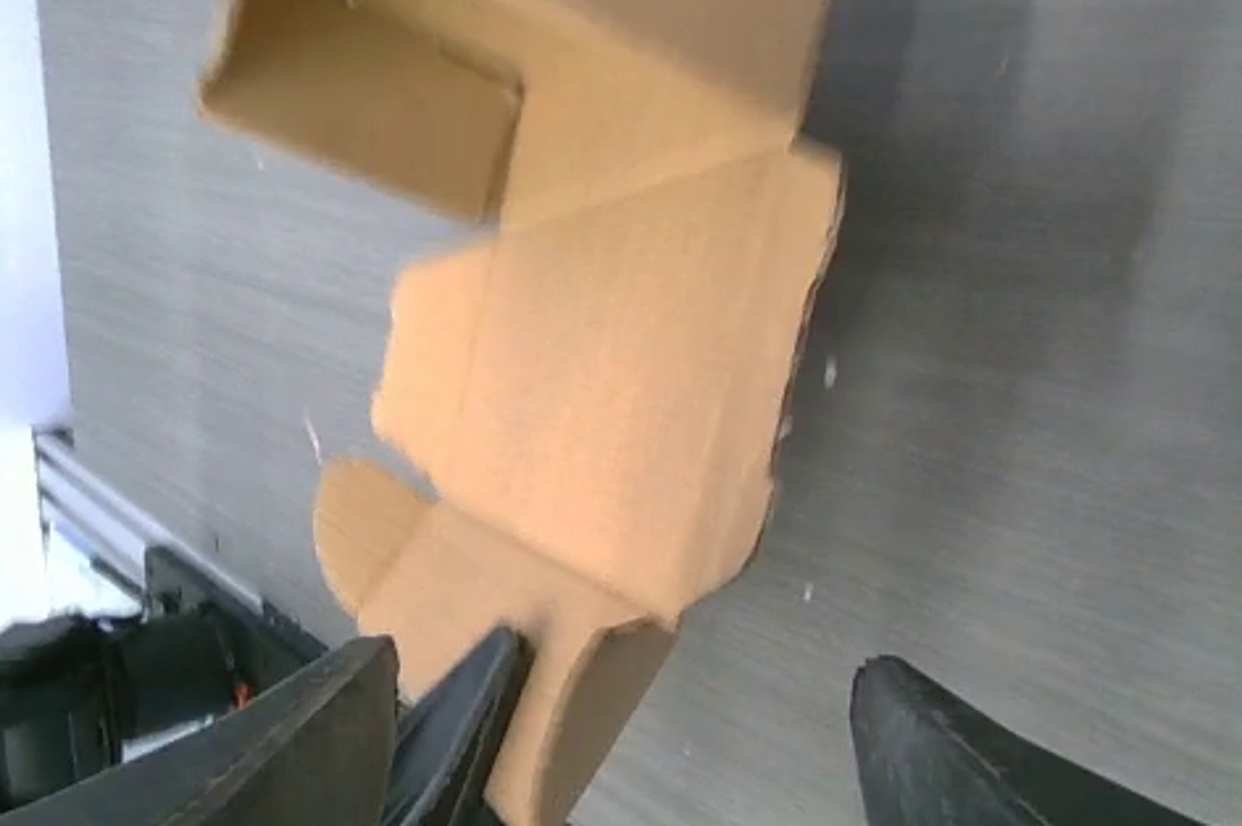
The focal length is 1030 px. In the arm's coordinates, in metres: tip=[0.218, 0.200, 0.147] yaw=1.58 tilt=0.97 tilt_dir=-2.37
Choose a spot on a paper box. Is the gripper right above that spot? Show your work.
Paper box: pixel (574, 80)
Where the gripper would land: (1035, 524)
Gap right in the image ≈ -0.136 m
Gap up in the image ≈ 0.112 m
Image right, in the arm's axes = (cos(yaw), sin(yaw)) = (cos(1.58), sin(1.58)) = (-0.009, 1.000)
Image up, in the arm's axes = (-sin(yaw), cos(yaw)) = (-1.000, -0.009)
Move = gap right × image right + gap up × image up = -0.136 × (-0.009, 1.000) + 0.112 × (-1.000, -0.009) = (-0.111, -0.137) m
Target = tip + move = (0.218, 0.200) + (-0.111, -0.137) = (0.107, 0.063) m
Distance to move = √((-0.111)² + (-0.137)²) = 0.176 m
Lined up (within 0.02 m)? 0.176 ≥ 0.02, so no
